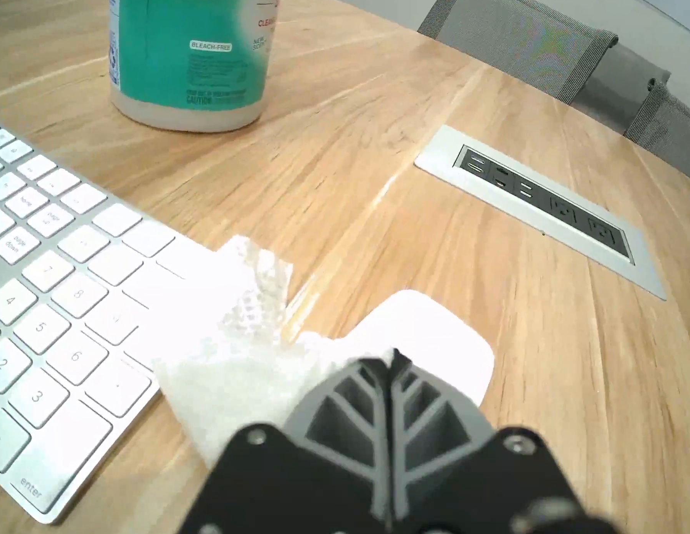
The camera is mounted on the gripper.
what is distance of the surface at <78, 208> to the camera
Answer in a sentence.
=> From the viewpoint of this photo, the surface at <78, 208> is 0.163 m away.
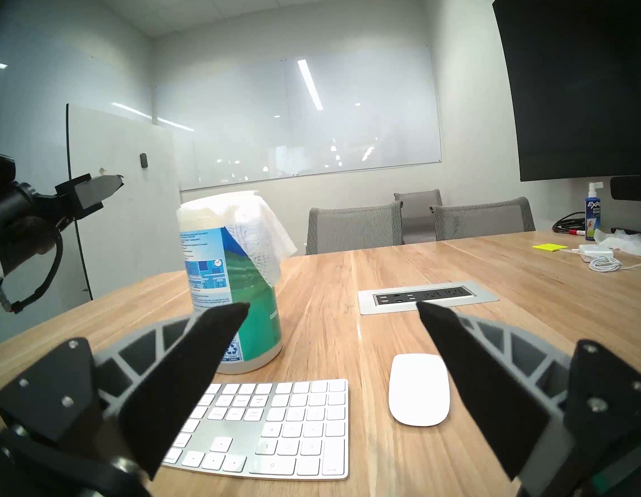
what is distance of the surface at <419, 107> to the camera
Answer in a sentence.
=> From the viewpoint of this photo, the surface at <419, 107> is 2.493 m away.
